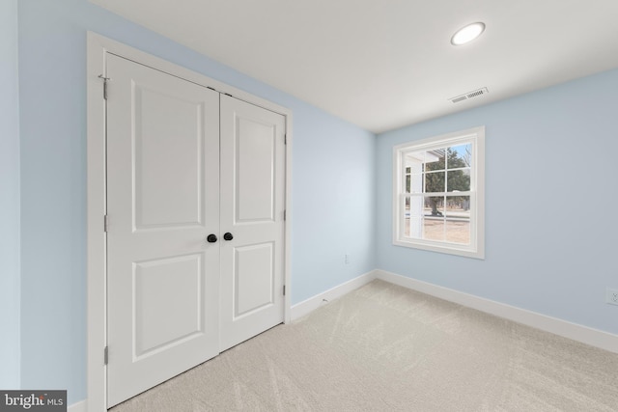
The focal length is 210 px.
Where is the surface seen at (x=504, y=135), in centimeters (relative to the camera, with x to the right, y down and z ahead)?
(219, -79, 235)

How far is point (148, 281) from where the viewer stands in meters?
1.42

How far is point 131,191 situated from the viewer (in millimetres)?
1360

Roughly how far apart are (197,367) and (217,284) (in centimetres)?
62

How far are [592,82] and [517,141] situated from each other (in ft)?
2.08

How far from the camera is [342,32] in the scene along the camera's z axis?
4.71ft

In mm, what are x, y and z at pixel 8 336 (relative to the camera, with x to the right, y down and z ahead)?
(-1331, 577, 932)

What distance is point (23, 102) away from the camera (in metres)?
1.07

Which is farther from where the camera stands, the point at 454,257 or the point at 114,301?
the point at 454,257

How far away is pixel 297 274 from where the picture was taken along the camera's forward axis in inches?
93.6

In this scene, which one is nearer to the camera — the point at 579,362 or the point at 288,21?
the point at 288,21

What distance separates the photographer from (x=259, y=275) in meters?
2.04

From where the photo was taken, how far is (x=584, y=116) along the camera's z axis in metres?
1.93

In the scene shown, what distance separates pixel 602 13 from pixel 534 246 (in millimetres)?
1917

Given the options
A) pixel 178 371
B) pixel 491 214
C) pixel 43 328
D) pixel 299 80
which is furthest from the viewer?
pixel 491 214

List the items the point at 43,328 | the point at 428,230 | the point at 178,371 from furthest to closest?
1. the point at 428,230
2. the point at 178,371
3. the point at 43,328

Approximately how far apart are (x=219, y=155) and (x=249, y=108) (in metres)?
0.55

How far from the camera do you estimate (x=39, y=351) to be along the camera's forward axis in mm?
1111

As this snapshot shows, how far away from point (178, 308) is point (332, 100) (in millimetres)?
2469

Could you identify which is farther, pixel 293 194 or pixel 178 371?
pixel 293 194

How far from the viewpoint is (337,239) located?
2.88 metres

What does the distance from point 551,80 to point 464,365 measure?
2.68 metres

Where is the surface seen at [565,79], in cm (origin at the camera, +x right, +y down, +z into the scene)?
(240, -119, 197)
